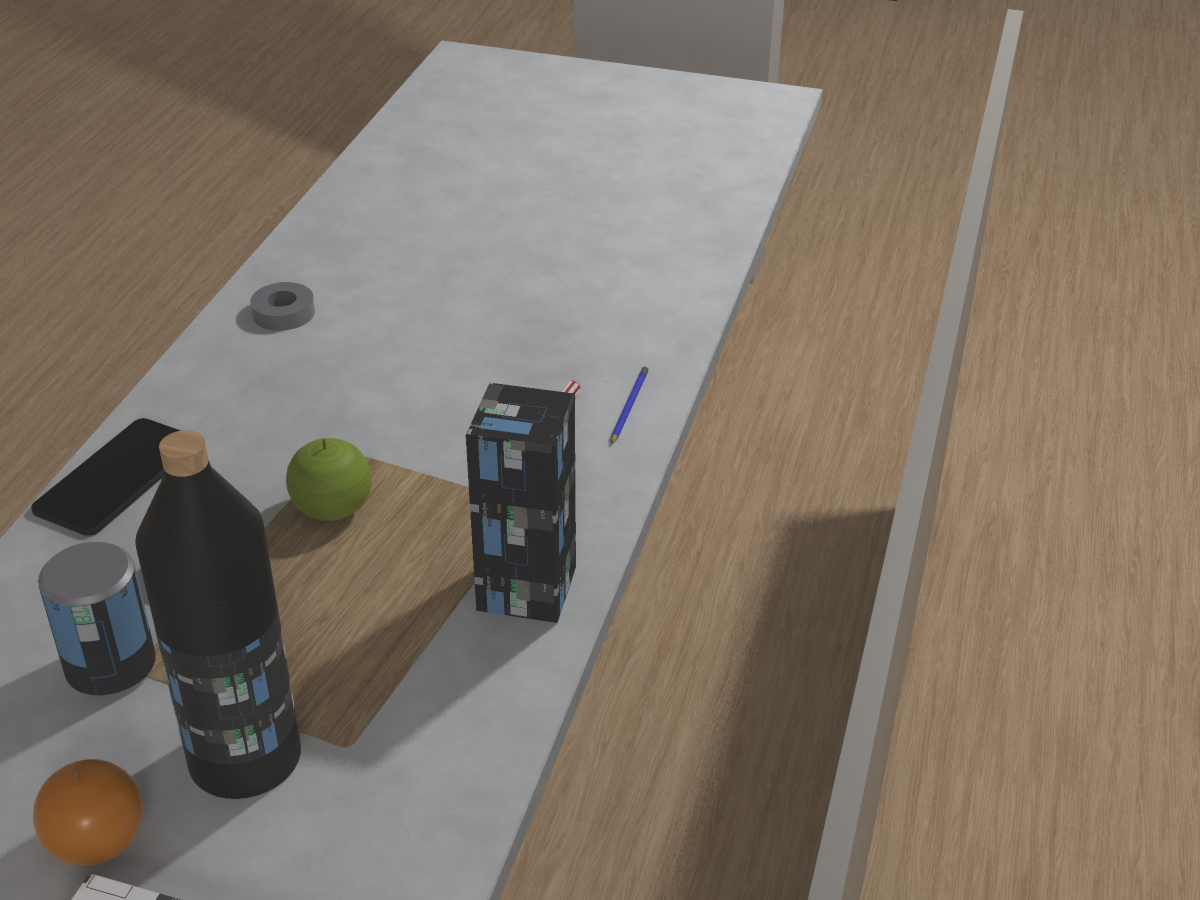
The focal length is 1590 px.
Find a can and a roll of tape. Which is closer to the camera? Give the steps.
Can: at (97, 618), depth ≈ 124.9 cm
Roll of tape: at (283, 315), depth ≈ 171.6 cm
Depths: 124.9 < 171.6
Closer: can
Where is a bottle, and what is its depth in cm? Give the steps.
Position in the image: (217, 625)
Edge pixels: (155, 625), (276, 601)
Apparent size = sqrt((276 - 155)^2 + (625 - 601)^2) = 123 px
True size ≈ 8.5 cm
Depth = focal length * true size / apparent size = 1590 * 8.5 / 123 = 109.9 cm
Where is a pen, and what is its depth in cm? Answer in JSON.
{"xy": [629, 404], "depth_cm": 161.2}
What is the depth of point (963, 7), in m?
4.184
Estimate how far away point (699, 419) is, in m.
2.773
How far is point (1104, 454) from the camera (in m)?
2.701
